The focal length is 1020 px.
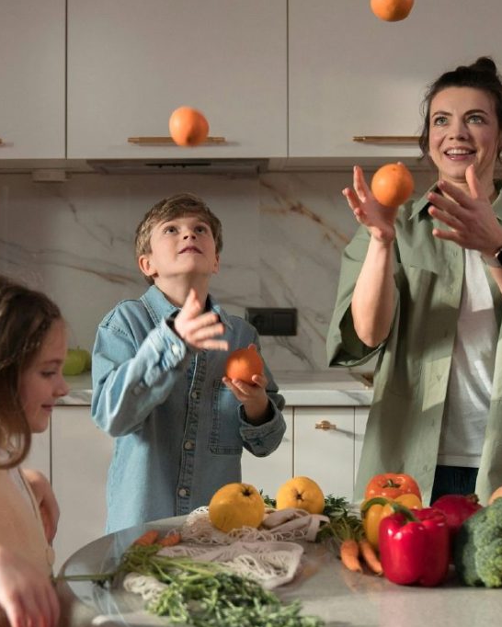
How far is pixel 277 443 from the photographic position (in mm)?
1880

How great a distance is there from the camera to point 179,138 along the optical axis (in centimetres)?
191

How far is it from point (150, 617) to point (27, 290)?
465 mm

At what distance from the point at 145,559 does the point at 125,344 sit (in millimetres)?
679

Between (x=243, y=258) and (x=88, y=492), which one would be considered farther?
(x=243, y=258)

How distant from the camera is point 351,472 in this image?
9.03ft

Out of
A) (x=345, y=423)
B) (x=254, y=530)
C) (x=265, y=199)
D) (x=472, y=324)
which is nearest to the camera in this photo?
(x=254, y=530)

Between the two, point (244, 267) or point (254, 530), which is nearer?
point (254, 530)

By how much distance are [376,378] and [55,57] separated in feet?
5.08

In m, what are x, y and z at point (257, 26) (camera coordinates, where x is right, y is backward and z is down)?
(0.02, -2.99, -0.84)

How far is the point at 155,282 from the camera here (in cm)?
194

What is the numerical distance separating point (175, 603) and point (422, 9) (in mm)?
2295

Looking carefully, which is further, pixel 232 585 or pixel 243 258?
pixel 243 258

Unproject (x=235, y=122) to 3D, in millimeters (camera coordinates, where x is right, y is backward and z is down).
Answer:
(-45, -2993, -560)

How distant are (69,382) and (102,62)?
947mm

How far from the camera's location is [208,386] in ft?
6.32

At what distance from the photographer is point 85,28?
9.80ft

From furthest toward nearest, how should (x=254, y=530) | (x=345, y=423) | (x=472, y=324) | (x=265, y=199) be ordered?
(x=265, y=199), (x=345, y=423), (x=472, y=324), (x=254, y=530)

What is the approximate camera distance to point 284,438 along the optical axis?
274 centimetres

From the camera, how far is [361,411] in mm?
2748

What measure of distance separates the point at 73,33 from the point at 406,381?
5.35 ft

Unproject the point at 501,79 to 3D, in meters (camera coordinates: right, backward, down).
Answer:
(0.53, -2.18, -0.49)

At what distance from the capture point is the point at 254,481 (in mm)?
2772
